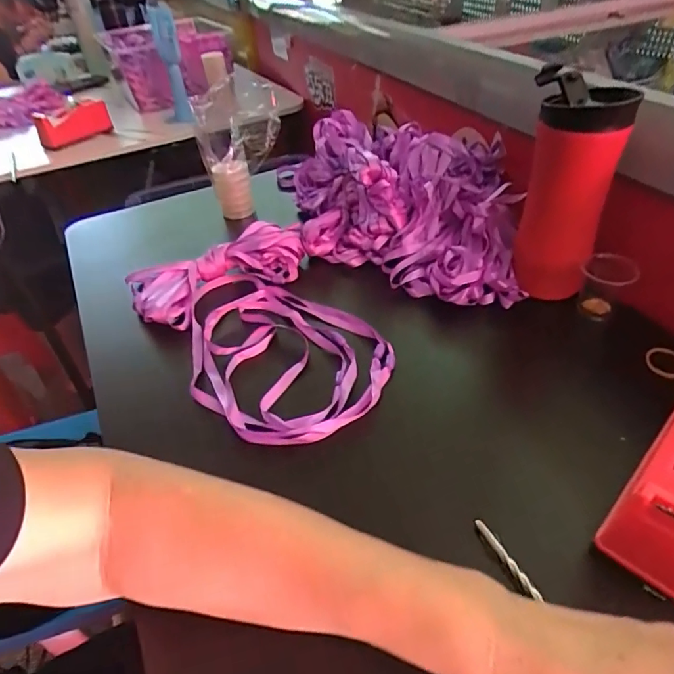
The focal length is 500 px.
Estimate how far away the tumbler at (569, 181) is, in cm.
48.1
